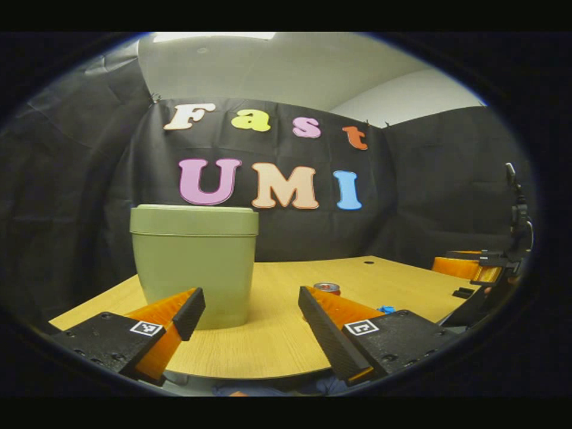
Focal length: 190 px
The camera sees the green bin at (x=194, y=262) at a depth of 24 cm.
Looking through the camera, the point at (x=156, y=338) is about 5 cm away.
Seen from the camera, the wooden table at (x=283, y=339) lies at a depth of 28 cm.
The estimated distance from the wooden table at (x=283, y=339) to the point at (x=228, y=353) is 11 cm.
Measured from the camera, the farther of the point at (x=344, y=228) and the point at (x=232, y=266) is the point at (x=344, y=228).
